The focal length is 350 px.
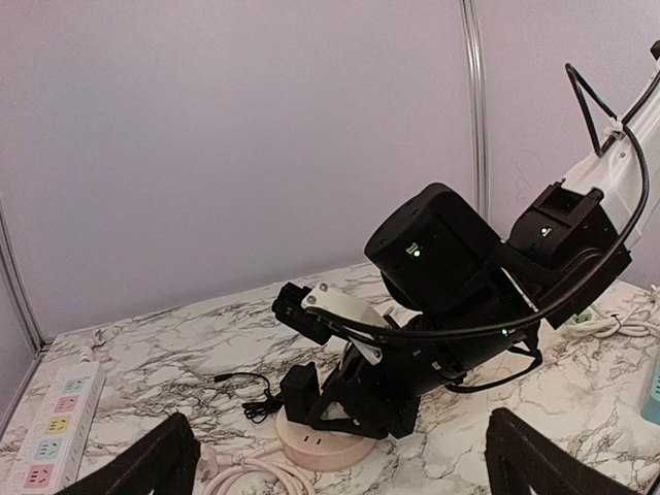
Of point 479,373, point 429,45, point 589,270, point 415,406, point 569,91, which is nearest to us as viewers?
point 589,270

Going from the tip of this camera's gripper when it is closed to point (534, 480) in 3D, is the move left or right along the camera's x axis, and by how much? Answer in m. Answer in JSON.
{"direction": "right", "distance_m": 0.046}

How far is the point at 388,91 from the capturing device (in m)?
0.766

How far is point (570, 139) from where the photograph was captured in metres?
0.652

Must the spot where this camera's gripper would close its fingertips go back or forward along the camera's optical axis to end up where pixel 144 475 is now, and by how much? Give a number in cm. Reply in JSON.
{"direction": "back", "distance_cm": 2.9}

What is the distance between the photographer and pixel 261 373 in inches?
17.54

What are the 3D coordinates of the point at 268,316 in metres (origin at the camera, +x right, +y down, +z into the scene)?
(-0.120, 0.109, 0.604)

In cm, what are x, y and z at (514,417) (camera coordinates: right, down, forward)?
(5.0, 4.5, 8.2)

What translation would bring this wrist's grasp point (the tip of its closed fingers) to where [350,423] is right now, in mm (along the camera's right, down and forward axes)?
(11, 95, 189)

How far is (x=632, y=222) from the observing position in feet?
0.538

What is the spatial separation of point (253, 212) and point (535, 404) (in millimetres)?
612

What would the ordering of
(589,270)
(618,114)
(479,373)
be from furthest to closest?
(618,114) > (479,373) > (589,270)

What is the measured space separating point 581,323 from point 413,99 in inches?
25.16

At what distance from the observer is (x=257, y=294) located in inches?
27.48

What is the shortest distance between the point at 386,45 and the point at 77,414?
92.3 centimetres

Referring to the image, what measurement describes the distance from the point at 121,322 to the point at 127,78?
486mm

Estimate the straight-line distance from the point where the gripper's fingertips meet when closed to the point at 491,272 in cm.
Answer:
15.0

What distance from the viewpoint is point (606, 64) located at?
0.507 m

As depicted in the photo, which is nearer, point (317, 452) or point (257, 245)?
point (317, 452)

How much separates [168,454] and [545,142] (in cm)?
91.5

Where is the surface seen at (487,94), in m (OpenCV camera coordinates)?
(0.425, -0.451, 0.850)

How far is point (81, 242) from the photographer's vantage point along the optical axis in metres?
0.574

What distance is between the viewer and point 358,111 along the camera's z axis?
75.0 centimetres

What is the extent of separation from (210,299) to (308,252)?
9.56 inches

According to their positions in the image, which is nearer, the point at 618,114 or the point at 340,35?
the point at 618,114

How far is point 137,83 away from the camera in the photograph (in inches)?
21.52

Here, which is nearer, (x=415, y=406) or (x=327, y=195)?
(x=415, y=406)
